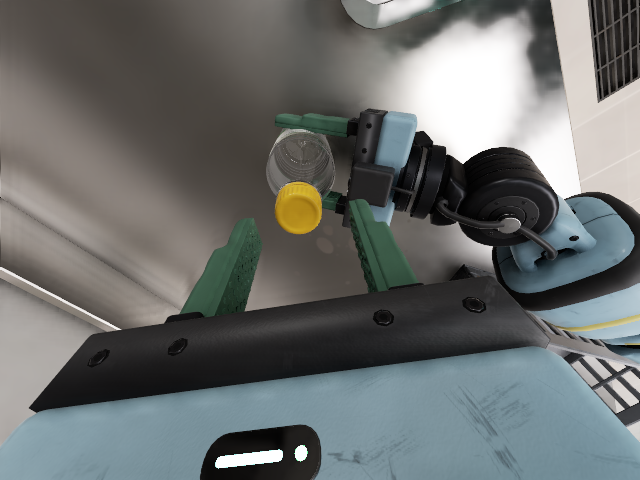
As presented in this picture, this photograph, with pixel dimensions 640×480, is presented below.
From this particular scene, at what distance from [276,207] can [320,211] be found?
2.8 centimetres

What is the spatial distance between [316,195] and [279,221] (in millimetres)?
30

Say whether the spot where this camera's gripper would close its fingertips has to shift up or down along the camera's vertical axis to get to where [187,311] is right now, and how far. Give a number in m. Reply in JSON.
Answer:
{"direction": "down", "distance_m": 0.035}

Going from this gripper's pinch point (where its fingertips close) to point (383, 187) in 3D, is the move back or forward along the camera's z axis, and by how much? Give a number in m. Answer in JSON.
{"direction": "forward", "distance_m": 0.061}

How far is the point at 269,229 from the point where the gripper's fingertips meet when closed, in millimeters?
274

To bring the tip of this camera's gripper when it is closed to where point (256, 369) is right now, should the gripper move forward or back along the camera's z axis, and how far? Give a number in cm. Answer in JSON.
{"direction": "back", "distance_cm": 9.9}

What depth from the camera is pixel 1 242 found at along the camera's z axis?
0.34m

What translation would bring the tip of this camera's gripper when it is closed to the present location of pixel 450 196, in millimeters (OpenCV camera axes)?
(120, -27, 61)

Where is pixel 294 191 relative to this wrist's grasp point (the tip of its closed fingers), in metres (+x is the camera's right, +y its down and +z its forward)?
(-0.006, -0.020, 0.004)

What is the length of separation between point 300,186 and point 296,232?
1.20 inches

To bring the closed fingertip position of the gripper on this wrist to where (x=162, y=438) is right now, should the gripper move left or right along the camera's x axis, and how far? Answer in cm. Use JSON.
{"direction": "left", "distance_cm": 1.8}

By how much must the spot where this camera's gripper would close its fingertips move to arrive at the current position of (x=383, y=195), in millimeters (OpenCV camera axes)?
(65, -28, 65)

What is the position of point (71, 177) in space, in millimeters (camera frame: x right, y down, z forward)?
(-352, -89, 356)

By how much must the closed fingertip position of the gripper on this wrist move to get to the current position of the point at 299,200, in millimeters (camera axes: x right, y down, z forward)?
(-3, -15, 5)

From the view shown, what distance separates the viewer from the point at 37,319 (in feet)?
1.15

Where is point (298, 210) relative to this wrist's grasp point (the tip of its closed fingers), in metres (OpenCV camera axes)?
(-0.004, -0.009, 0.009)

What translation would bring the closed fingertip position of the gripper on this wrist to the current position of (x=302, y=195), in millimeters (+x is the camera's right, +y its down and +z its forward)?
(-1, -18, 3)

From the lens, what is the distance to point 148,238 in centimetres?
41.6

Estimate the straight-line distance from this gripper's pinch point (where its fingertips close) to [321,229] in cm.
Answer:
26.9

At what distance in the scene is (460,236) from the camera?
1.443 ft
